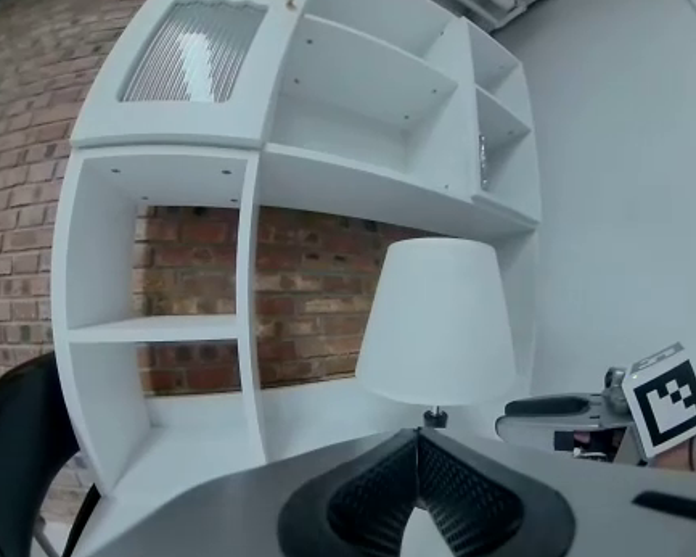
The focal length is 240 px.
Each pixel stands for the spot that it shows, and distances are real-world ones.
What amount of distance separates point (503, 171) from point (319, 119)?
0.564 meters

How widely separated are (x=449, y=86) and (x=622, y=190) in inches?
27.60

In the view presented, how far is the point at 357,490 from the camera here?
0.060 metres

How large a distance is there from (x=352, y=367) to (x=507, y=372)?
1.691 ft

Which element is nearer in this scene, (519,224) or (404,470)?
(404,470)

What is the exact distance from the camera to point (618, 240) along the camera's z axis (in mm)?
506

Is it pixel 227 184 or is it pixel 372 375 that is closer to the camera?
pixel 372 375

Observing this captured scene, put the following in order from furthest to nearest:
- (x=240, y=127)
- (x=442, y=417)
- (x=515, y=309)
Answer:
(x=515, y=309) → (x=240, y=127) → (x=442, y=417)

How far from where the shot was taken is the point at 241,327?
319 millimetres

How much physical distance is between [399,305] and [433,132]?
21.43 inches

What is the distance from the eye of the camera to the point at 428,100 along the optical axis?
0.549 m

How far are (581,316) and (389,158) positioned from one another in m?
0.864

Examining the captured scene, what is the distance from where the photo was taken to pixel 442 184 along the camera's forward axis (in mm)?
530

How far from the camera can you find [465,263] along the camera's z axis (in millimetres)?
233

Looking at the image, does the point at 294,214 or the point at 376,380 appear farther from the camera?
the point at 294,214

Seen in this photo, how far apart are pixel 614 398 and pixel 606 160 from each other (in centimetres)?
97.4

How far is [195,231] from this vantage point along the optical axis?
0.573 meters

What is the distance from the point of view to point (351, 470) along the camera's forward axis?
2.57 inches

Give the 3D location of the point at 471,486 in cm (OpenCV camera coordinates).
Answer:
(3.7, 6.8, 5.5)

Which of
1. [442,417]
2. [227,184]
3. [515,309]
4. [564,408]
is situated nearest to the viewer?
[564,408]

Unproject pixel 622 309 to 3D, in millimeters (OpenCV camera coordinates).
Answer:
(896, 82, 478)

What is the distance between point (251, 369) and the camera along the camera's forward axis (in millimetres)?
320

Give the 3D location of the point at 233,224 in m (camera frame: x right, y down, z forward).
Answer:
(-0.283, -0.133, 0.600)
